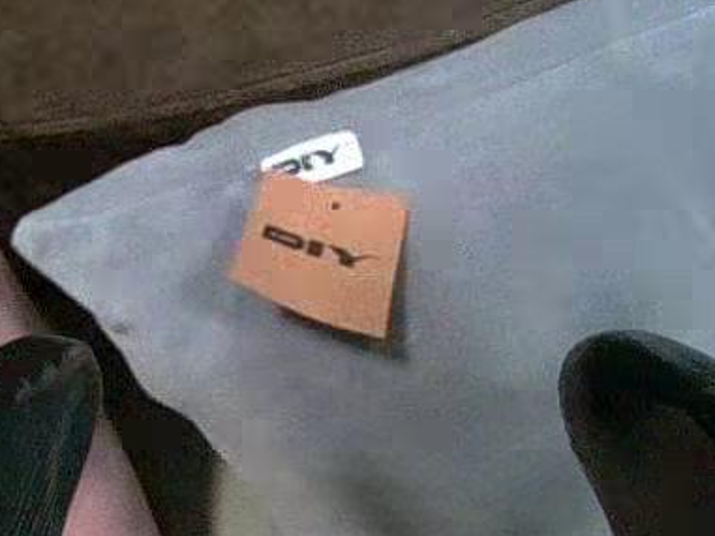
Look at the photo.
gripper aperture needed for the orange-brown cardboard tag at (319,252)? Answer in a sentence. The orange-brown cardboard tag at (319,252) has a width of 4.4 centimeters.
